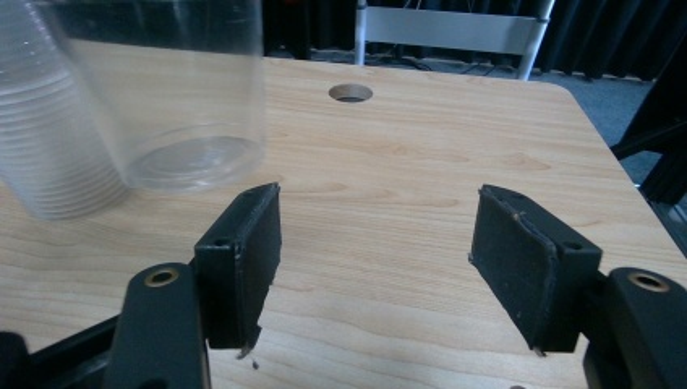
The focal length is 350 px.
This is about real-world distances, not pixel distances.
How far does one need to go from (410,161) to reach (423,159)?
12 millimetres

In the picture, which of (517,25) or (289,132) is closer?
(289,132)

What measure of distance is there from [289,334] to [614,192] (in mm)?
264

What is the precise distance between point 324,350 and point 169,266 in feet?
0.406

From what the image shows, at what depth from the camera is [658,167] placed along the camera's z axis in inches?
42.31

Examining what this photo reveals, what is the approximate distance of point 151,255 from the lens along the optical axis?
0.217 meters

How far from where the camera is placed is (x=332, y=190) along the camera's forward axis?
26.7 centimetres

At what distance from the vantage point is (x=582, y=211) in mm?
252

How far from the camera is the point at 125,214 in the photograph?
24.3 cm

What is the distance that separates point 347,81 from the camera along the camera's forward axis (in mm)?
418

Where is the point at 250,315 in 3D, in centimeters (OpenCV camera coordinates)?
(-2.0, 2.6, 7.7)

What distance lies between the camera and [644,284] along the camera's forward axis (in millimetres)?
63

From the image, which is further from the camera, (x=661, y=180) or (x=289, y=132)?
(x=661, y=180)

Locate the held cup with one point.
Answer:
(193, 89)

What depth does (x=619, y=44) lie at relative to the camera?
5.793 feet

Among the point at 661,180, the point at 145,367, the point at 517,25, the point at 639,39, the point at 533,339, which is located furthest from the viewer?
the point at 639,39

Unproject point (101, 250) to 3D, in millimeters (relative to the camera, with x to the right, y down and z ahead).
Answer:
(-151, 35, 219)

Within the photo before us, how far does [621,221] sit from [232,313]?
279 millimetres
